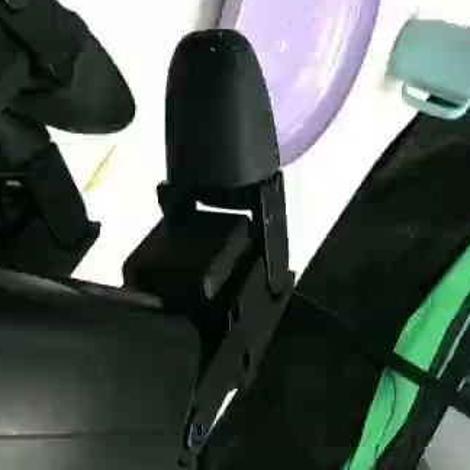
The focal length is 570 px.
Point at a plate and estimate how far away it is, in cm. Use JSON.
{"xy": [312, 5], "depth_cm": 41.0}
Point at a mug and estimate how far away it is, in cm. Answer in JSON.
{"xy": [450, 67], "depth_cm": 54.4}
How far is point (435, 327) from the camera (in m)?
0.91
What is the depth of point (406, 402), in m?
0.89
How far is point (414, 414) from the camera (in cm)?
104.8
